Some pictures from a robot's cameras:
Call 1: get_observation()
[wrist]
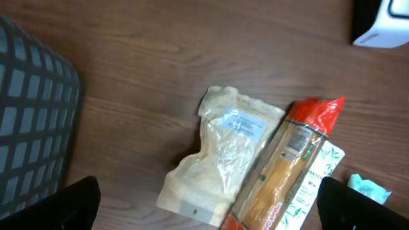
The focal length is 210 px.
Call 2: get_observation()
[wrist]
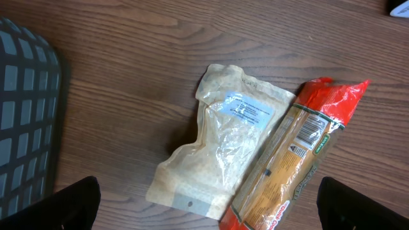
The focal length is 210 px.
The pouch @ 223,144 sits 287 millimeters from the camera.
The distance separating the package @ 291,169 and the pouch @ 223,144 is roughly 97 millimeters.
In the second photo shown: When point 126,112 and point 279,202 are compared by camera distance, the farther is point 126,112.
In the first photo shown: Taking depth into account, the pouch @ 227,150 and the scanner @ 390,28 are 322 millimeters apart.
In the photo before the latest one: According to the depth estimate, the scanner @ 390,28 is 325 millimeters from the camera.
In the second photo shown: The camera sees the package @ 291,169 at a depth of 277 millimeters.
